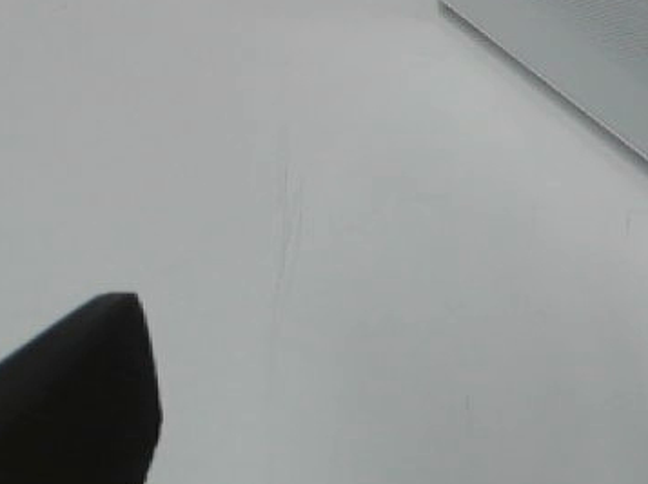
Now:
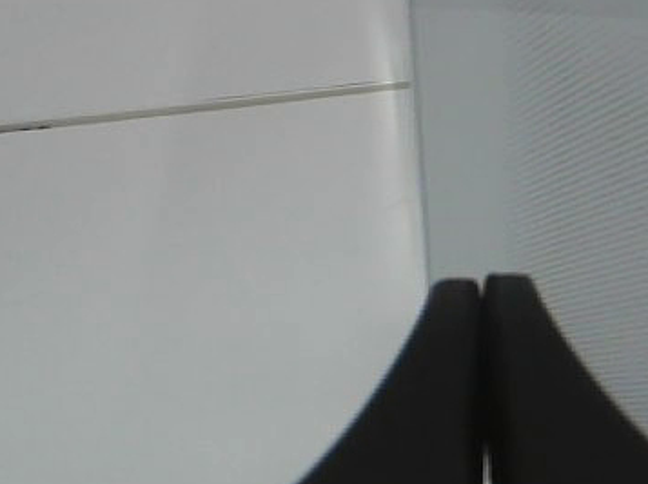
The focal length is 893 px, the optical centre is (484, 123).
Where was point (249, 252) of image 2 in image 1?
out of view
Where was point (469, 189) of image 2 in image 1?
out of view
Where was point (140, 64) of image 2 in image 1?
out of view
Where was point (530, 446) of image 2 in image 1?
on the gripper
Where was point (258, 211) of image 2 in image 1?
out of view
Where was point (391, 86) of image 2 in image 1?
out of view
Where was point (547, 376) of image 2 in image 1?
on the gripper
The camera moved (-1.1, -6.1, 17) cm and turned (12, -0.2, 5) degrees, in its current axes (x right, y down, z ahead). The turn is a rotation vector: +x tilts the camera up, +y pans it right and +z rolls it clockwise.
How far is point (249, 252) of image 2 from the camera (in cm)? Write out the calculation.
In image 1: out of view, so can't triangulate
Estimated depth: about 47.1 cm
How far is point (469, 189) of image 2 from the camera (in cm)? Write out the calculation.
In image 1: out of view, so can't triangulate
Estimated depth: about 27.4 cm
